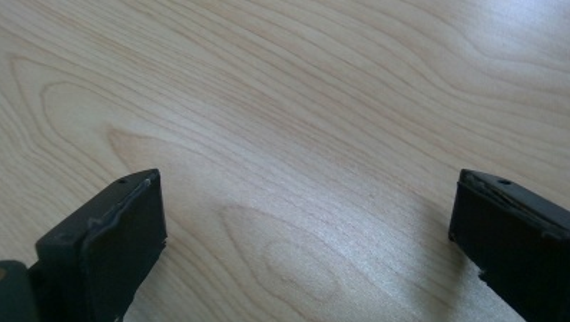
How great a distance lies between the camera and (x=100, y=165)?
0.371ft

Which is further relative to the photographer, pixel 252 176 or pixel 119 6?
pixel 119 6

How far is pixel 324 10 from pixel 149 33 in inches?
3.30

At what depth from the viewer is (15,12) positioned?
15.4cm

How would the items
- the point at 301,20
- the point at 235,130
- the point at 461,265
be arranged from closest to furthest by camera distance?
the point at 461,265
the point at 235,130
the point at 301,20

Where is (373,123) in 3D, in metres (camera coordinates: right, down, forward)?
(0.034, -0.014, 0.121)

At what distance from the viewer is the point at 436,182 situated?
111 millimetres

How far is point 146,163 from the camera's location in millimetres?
113

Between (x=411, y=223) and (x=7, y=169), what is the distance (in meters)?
0.147

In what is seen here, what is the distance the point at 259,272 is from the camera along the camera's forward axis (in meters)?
0.097

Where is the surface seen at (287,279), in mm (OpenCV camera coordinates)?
(1, 37, 96)

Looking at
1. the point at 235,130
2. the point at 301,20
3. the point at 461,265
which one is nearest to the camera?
the point at 461,265

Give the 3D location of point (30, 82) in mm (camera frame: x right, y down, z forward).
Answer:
(-111, -34, 132)

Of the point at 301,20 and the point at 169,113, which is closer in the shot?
the point at 169,113

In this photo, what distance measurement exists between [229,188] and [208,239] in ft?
0.062

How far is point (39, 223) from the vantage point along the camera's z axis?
10.3 cm

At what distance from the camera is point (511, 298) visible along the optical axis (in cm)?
7.1

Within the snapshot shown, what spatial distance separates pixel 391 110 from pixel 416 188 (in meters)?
0.033

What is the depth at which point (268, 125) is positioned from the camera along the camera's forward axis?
0.396 feet

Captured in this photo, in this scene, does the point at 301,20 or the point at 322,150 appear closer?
the point at 322,150

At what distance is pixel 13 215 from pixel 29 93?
0.056m

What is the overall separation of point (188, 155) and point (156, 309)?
52 millimetres

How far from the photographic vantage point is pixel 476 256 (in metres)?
0.081
